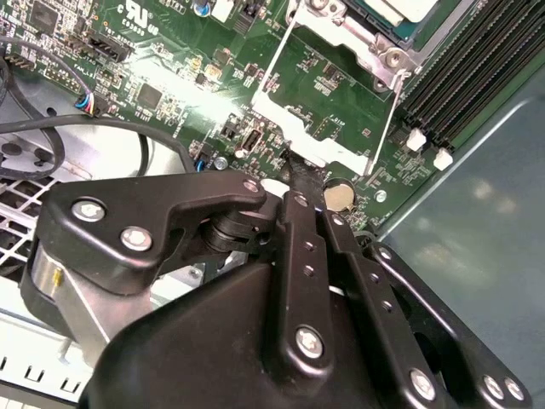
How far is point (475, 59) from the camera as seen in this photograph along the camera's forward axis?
0.168m

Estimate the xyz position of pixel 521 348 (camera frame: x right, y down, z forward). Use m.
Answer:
(0.207, 0.120, 0.276)

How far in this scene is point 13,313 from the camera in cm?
15.6

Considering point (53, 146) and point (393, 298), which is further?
point (53, 146)

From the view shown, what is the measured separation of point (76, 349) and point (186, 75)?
0.150 m

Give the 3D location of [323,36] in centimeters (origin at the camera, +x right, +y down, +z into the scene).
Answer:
(2.5, -8.0, 16.1)

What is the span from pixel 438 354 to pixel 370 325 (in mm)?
34

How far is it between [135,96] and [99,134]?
4.4 cm

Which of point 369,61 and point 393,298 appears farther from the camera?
point 369,61

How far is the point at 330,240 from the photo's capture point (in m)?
0.115

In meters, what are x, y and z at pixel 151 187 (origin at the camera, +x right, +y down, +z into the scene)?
(-0.031, -0.004, 0.088)

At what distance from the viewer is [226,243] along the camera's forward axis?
0.359 ft

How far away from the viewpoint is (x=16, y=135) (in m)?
0.210

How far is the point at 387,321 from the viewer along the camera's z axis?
0.079 m

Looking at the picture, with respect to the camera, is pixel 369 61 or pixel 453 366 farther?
pixel 369 61

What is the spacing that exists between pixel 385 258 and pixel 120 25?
0.533 ft

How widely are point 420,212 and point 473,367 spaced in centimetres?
13.0

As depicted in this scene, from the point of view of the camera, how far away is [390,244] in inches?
8.36

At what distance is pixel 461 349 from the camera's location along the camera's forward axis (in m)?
0.089

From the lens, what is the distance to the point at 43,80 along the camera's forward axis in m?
0.190

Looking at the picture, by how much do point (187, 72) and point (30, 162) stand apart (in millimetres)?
124

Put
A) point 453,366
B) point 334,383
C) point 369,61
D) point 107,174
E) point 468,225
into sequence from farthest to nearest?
point 107,174 > point 468,225 > point 369,61 > point 453,366 > point 334,383

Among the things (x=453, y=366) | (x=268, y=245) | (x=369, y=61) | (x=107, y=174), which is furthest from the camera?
(x=107, y=174)
